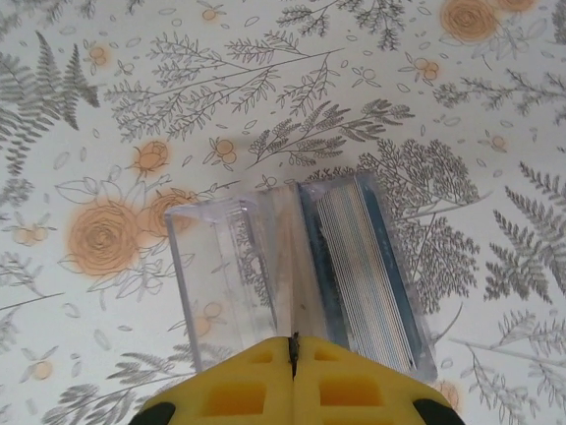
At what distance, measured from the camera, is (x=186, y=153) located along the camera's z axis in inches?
9.43

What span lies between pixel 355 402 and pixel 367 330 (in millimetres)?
99

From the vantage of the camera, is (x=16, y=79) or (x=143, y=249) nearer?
(x=143, y=249)

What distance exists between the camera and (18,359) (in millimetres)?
212

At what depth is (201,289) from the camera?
0.221 meters

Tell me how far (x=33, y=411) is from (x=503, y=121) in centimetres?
32.7

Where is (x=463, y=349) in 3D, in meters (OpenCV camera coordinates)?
(0.103, 0.078, 0.217)

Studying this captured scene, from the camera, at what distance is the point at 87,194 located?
0.233 meters

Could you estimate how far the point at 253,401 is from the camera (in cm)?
7.2

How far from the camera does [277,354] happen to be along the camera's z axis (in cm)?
8.0

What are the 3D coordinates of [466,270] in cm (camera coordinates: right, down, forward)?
(10.9, 3.4, 22.6)

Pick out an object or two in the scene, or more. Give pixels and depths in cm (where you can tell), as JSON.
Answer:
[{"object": "cards", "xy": [364, 271], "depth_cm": 17.1}, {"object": "clear tray", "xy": [217, 271]}]

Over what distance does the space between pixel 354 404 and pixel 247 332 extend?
5.98 inches

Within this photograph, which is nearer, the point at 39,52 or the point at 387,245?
the point at 387,245

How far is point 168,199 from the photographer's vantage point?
0.233 meters

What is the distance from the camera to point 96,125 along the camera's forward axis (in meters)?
0.242

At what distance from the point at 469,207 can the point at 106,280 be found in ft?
0.727

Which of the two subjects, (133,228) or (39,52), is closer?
(133,228)
